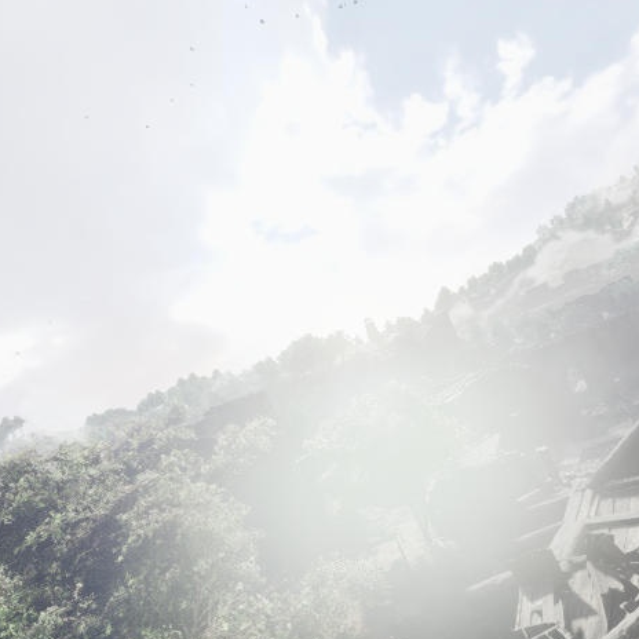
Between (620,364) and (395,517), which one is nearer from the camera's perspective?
(395,517)

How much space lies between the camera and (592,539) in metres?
8.15

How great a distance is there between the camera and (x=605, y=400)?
36778 millimetres

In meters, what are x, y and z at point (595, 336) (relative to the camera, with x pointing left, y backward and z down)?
(-26.94, -40.20, 1.81)

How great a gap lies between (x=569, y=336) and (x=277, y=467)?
1318 inches

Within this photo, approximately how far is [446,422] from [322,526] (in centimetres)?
930

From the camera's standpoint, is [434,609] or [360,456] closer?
[434,609]

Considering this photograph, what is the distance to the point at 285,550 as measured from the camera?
20.8m

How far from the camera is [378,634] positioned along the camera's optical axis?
12766 mm

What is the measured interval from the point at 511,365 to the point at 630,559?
29837mm

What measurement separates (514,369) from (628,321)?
526 inches

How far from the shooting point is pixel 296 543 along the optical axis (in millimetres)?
21564

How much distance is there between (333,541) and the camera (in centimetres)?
2493

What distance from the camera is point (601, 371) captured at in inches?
1579

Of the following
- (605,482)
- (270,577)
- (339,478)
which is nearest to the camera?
(605,482)

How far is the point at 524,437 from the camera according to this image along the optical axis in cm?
2962

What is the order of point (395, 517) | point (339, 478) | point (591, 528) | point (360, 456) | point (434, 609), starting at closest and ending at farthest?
1. point (591, 528)
2. point (434, 609)
3. point (339, 478)
4. point (360, 456)
5. point (395, 517)

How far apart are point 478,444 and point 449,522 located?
6910 millimetres

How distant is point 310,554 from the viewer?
21.9 meters

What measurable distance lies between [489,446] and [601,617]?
58.9 feet

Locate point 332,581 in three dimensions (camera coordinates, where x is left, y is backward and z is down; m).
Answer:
(-0.22, -6.63, 4.19)

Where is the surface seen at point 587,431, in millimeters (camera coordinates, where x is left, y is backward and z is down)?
(-20045, -30249, 8469)

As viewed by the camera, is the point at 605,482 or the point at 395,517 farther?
the point at 395,517
